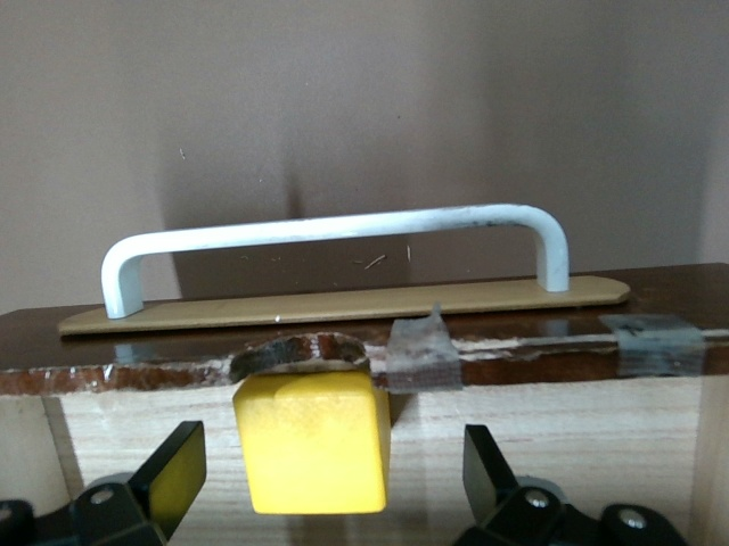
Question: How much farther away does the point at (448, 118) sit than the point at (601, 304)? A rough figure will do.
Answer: about 5 inches

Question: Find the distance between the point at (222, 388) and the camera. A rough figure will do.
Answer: about 8 inches

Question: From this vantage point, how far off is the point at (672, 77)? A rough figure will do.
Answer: about 10 inches

